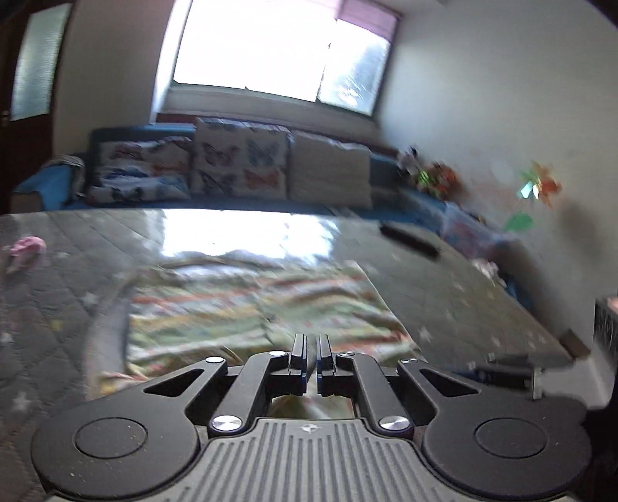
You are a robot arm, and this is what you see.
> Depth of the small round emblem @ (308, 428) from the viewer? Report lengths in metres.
0.057 metres
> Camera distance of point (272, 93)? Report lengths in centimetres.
226.8 centimetres
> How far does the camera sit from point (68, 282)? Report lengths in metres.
0.277 metres
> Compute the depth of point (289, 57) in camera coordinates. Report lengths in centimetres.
214.3 centimetres
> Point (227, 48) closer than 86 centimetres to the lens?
No
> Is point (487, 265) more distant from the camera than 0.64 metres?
Yes
